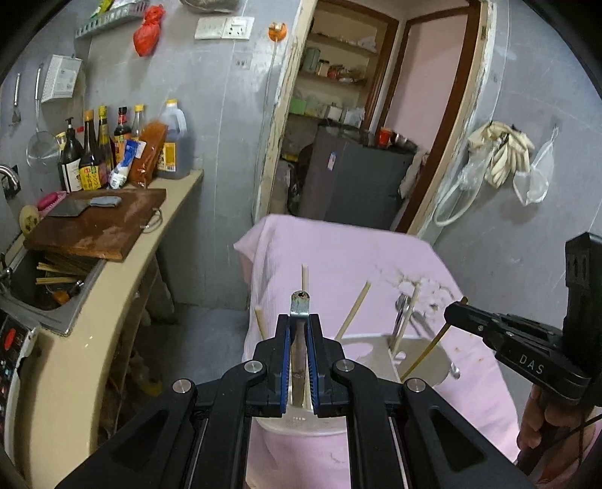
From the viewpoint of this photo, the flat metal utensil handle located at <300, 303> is 12.2 cm away.
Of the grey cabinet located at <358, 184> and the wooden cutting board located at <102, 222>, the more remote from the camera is the grey cabinet.
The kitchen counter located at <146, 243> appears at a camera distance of 38.9 cm.
